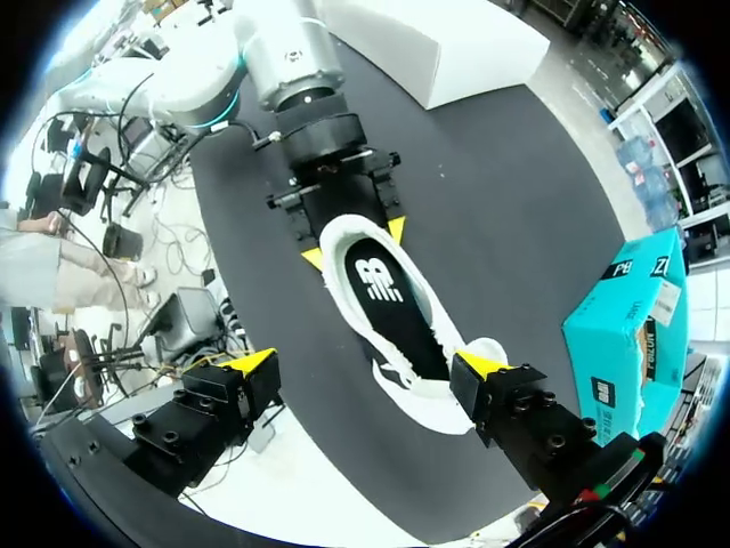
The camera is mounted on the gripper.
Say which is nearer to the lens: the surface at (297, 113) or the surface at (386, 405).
The surface at (297, 113).
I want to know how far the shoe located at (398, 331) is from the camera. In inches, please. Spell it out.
Ten inches.
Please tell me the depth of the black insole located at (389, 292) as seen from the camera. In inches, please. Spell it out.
Ten inches.
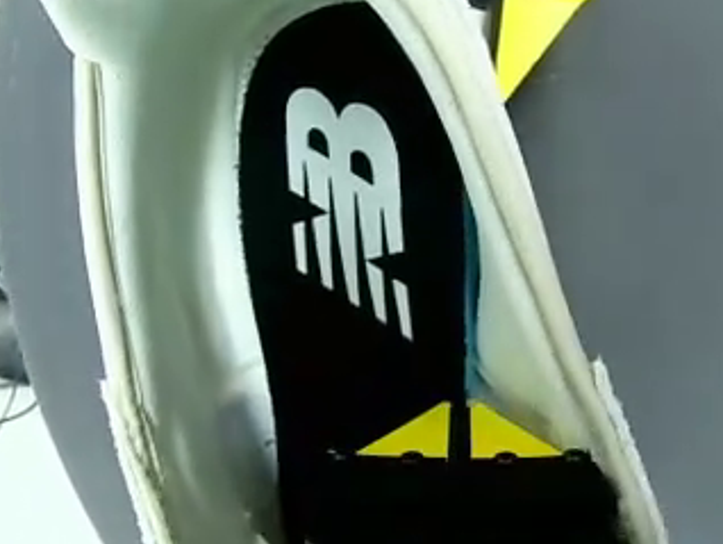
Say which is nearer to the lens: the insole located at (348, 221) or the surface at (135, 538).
The insole located at (348, 221).
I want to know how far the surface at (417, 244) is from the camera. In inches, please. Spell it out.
Four inches.
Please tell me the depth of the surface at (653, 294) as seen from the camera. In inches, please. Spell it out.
Five inches.
